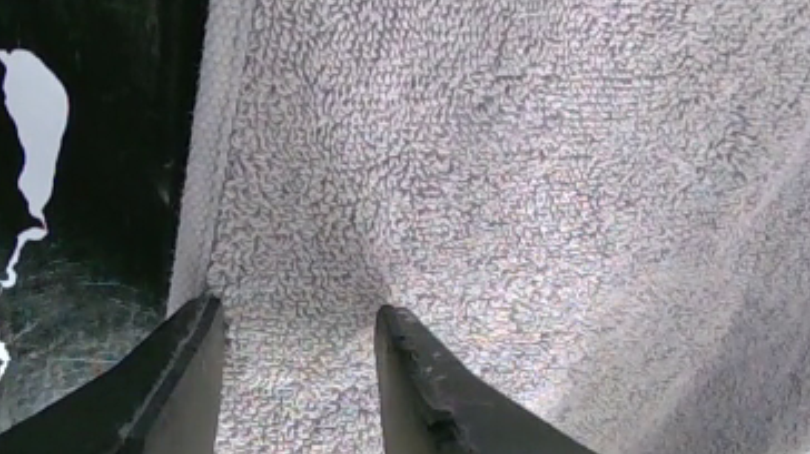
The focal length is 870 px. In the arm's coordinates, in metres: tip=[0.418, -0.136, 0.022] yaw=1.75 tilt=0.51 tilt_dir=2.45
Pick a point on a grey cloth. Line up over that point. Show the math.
Grey cloth: at (610, 50)
Going straight down, the gripper lands at: (287, 309)
Gap right in the picture ≈ 0.057 m
Gap up in the picture ≈ 0.041 m
Picture right, in the arm's axes = (cos(yaw), sin(yaw)) = (cos(1.75), sin(1.75)) = (-0.178, 0.984)
Picture up, in the arm's axes = (-sin(yaw), cos(yaw)) = (-0.984, -0.178)
Move = gap right × picture right + gap up × picture up = 0.057 × (-0.178, 0.984) + 0.041 × (-0.984, -0.178) = (-0.050, 0.049) m
Target = tip + move = (0.418, -0.136) + (-0.050, 0.049) = (0.368, -0.087) m
Distance to move = √((-0.050)² + 0.049²) = 0.070 m
Lined up to begin with (within 0.02 m)? 0.070 ≥ 0.02, so no
